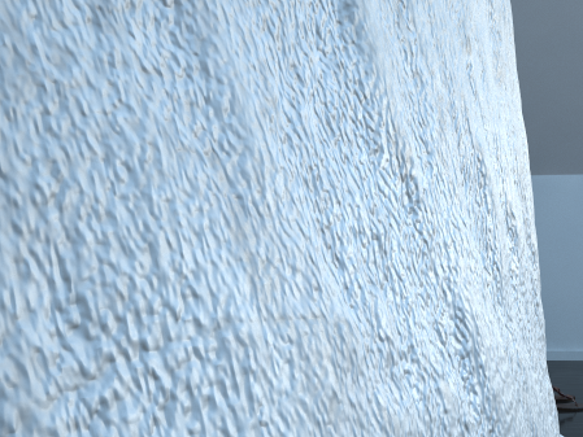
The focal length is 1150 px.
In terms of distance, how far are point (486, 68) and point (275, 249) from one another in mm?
261

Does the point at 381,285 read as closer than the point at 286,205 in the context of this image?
No

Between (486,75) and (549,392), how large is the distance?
14cm

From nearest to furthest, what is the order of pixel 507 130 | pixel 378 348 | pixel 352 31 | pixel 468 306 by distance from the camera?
1. pixel 378 348
2. pixel 352 31
3. pixel 468 306
4. pixel 507 130

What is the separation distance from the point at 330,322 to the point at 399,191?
8cm

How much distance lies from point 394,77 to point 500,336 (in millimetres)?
92

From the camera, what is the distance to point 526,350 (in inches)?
16.9

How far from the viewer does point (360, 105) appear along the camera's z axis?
0.29m

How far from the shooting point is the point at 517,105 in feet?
2.02

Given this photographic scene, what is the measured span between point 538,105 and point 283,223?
5.50 m

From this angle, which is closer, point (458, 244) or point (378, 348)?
point (378, 348)

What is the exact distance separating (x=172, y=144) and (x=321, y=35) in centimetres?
9

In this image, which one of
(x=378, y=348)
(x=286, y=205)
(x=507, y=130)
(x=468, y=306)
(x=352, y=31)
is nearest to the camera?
(x=286, y=205)

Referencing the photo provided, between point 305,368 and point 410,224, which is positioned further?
point 410,224

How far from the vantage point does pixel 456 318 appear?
32 cm

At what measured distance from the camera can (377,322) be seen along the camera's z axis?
10.2 inches

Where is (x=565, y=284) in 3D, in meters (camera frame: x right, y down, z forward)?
(1.40, 0.34, 5.85)

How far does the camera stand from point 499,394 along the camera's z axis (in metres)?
0.33

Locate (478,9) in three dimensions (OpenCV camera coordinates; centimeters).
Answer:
(8, -9, 47)

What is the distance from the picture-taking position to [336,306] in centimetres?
24

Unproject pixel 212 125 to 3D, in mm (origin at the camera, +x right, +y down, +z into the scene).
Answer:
(-15, -18, 216)

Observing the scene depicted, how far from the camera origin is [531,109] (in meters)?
5.59

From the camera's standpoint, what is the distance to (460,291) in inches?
12.9
